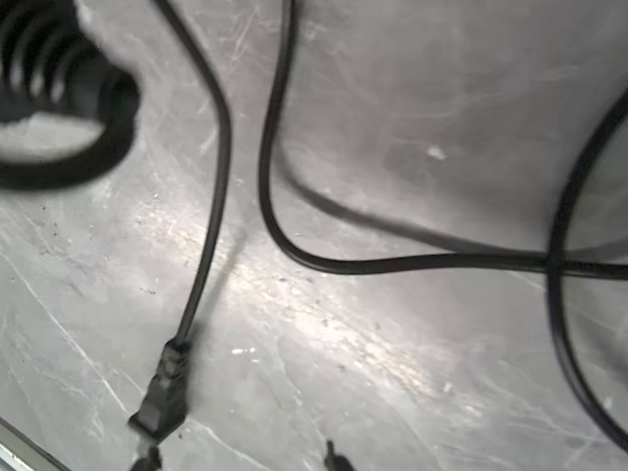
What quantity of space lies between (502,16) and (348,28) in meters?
0.047

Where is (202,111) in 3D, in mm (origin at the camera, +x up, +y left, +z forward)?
(48, 47, 183)

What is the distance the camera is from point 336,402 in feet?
0.655

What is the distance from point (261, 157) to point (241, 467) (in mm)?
141

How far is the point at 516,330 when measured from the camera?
0.178m

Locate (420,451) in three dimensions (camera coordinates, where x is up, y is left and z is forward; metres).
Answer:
(-0.081, -0.041, 0.196)

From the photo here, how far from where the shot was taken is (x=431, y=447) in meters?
0.195

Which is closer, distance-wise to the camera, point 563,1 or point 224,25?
point 563,1

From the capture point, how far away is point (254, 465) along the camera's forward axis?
217 mm

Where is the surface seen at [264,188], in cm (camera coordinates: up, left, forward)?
(1.8, 2.1, 18.5)

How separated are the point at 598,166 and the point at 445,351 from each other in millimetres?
76

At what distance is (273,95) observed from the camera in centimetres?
17.4

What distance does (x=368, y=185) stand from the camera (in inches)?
6.95

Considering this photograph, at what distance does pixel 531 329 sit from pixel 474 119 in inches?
2.80

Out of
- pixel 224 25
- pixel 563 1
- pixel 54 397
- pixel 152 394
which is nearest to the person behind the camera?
pixel 563 1

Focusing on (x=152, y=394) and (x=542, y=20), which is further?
(x=152, y=394)

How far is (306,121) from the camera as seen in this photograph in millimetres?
176

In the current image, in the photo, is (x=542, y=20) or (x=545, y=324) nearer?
(x=542, y=20)

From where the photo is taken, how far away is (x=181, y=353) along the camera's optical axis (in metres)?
0.207

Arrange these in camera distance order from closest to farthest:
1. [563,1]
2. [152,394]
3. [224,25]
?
1. [563,1]
2. [224,25]
3. [152,394]

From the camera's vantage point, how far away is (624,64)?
0.154 meters

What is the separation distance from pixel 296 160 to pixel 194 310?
80 mm

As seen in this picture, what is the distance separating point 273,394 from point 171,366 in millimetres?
49
